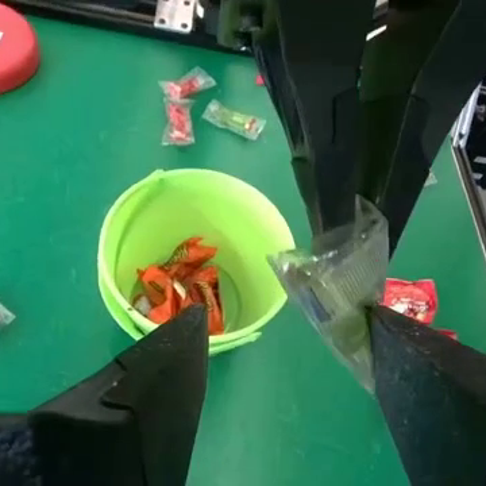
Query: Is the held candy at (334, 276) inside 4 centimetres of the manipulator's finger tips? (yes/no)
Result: Yes
